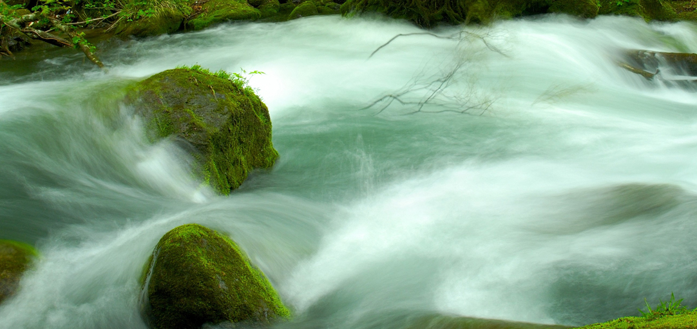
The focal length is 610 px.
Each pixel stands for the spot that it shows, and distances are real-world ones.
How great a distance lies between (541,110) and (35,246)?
15.2 feet

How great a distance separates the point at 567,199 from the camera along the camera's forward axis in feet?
14.4

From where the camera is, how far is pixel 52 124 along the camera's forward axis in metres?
5.23

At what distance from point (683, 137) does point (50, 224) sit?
211 inches

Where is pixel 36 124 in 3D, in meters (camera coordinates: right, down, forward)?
(-2.51, -0.33, 5.23)

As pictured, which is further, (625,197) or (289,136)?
(289,136)

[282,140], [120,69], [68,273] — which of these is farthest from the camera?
[120,69]

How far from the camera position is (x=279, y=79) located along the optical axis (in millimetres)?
7282

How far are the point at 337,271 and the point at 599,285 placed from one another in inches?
62.8

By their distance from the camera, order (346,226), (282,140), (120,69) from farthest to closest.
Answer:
(120,69) > (282,140) > (346,226)

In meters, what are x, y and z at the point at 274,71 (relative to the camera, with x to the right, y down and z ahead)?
(-0.88, -1.14, 7.50)

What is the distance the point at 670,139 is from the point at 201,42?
626cm

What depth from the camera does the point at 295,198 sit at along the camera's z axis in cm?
481

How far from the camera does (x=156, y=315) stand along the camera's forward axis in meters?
3.19

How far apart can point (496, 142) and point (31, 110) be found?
4.07m

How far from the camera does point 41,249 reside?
3896 mm

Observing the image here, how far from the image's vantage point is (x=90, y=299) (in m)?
3.51

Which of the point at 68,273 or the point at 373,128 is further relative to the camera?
the point at 373,128

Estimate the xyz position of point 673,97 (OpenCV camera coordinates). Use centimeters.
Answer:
(373, -77, 657)

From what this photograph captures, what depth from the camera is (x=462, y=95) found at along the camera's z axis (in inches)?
257

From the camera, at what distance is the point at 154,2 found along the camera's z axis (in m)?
9.35

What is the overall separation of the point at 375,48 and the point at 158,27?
11.0 ft

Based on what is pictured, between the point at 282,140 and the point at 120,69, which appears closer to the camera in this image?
the point at 282,140
